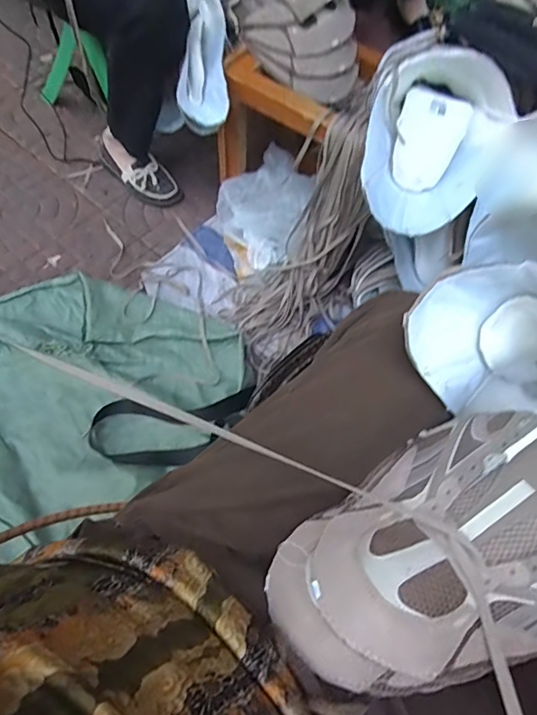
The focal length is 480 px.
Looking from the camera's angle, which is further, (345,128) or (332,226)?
(332,226)

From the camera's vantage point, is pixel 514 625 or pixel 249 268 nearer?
pixel 514 625

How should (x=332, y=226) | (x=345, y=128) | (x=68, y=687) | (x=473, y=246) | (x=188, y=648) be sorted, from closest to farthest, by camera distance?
1. (x=68, y=687)
2. (x=188, y=648)
3. (x=473, y=246)
4. (x=345, y=128)
5. (x=332, y=226)

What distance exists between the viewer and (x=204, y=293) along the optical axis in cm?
97.6

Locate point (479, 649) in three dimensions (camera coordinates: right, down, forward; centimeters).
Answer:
(13.3, 18.4, 30.6)

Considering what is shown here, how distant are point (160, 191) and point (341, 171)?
0.445m

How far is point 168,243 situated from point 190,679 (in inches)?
35.81

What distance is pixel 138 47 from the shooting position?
2.711 ft

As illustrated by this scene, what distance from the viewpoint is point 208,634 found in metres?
0.280

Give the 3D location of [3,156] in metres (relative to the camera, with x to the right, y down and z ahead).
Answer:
(-0.609, -0.462, 1.114)

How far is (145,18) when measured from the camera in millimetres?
780

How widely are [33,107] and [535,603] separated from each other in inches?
56.95

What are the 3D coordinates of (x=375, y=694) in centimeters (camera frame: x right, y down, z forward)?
(6.7, 21.1, 30.2)

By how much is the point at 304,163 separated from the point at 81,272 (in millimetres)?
496

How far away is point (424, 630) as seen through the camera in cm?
28.9

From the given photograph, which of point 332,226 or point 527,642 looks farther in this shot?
point 332,226

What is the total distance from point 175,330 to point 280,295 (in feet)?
0.687

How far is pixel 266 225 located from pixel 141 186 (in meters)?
0.326

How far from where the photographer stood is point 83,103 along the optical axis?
1.285 metres

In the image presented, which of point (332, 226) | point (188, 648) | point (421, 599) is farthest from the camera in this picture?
point (332, 226)

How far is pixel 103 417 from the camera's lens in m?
0.825

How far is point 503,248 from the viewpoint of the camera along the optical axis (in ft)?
1.322

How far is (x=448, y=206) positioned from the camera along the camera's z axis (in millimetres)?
641
